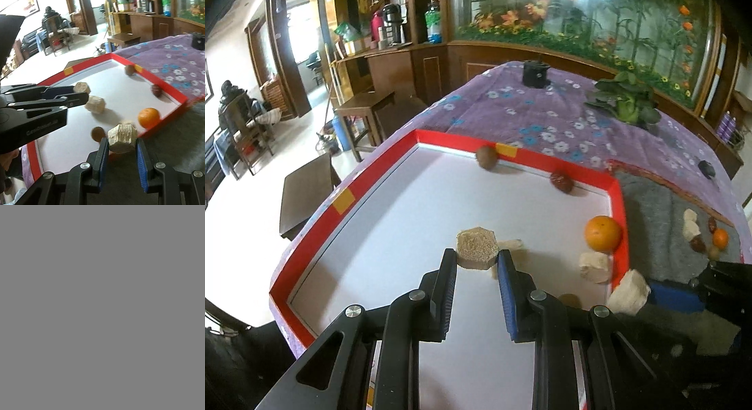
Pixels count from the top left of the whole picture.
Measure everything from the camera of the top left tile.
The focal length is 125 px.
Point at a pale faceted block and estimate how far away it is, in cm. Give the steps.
Location: (122, 137)
Opposite edges: (107, 139), (136, 138)
Apparent span = √((136 − 107)² + (139 − 138)²) = 29 px
Physical span ≈ 2.7 cm
Depth = focal length × physical span / apparent span = 125 × 2.7 / 29 = 11.6 cm
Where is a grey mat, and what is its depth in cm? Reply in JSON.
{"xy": [199, 138], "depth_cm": 16.5}
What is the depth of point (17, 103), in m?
0.09
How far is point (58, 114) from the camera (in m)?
0.10
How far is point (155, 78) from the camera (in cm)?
23.5
